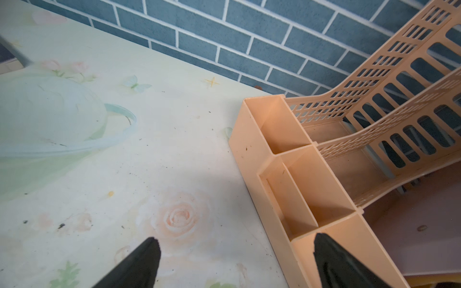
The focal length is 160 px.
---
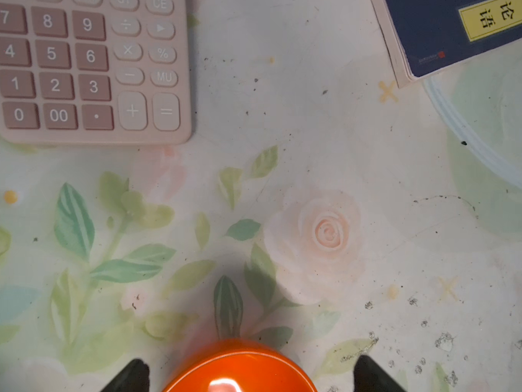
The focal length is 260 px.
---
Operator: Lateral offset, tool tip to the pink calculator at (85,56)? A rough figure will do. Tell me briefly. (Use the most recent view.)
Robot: Should be 10 cm left.
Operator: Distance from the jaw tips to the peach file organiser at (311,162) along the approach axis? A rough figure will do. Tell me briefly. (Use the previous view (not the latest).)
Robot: 11 cm or so.
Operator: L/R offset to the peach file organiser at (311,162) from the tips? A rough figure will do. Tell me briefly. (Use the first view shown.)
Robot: Roughly 10 cm right.
